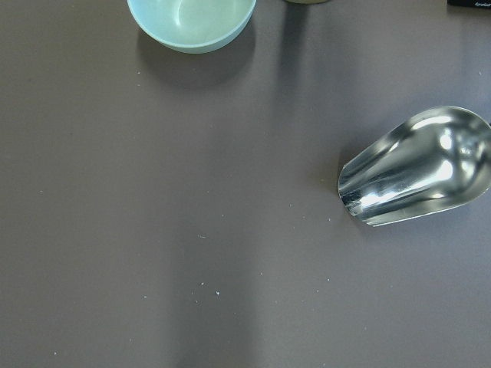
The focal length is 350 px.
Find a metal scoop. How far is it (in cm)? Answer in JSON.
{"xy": [418, 168], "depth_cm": 35.3}
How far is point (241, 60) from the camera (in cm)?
40.0
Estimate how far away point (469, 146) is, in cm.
34.6
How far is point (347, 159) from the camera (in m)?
0.38
